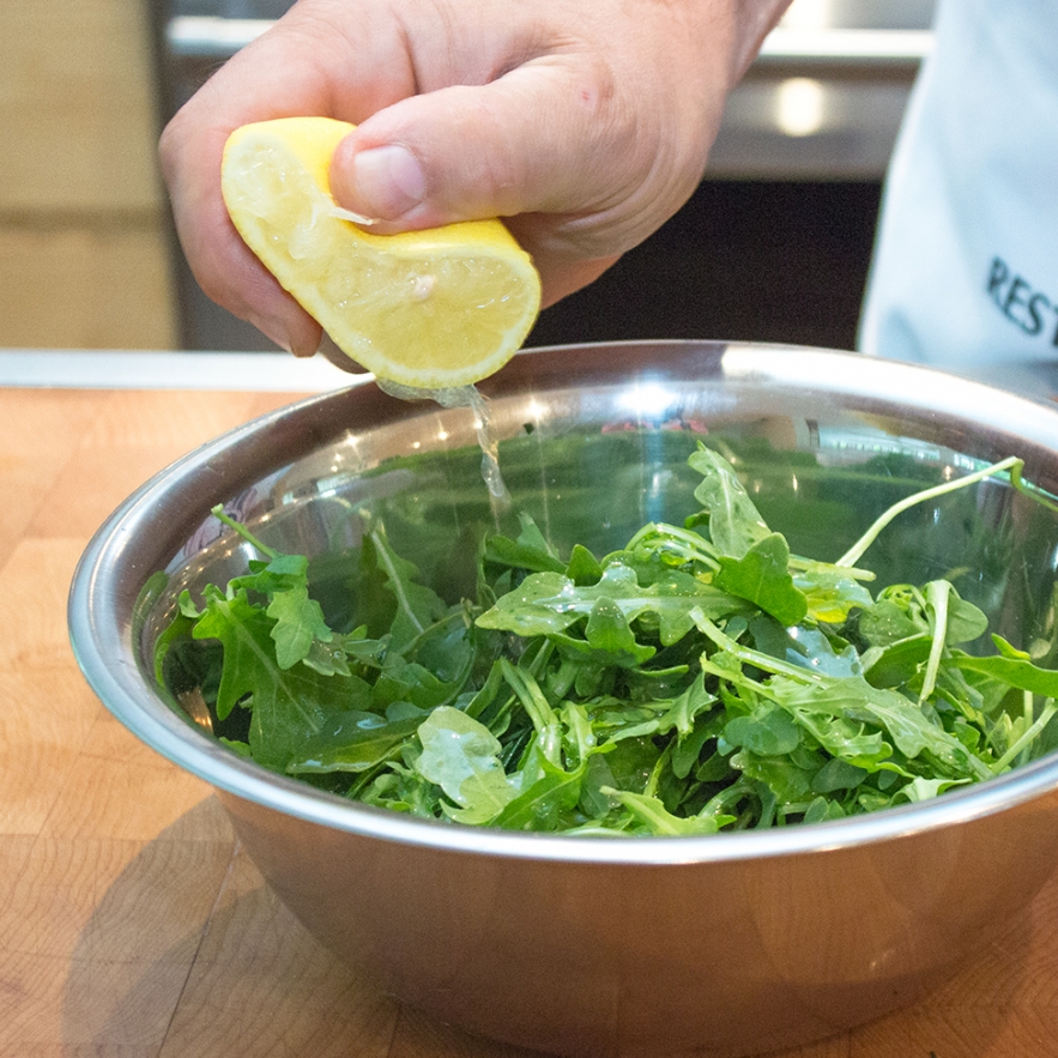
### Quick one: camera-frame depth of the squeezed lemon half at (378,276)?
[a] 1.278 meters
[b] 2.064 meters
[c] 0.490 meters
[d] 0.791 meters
[c] 0.490 meters

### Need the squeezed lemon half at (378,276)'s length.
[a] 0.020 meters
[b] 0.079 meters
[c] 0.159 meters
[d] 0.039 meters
[b] 0.079 meters

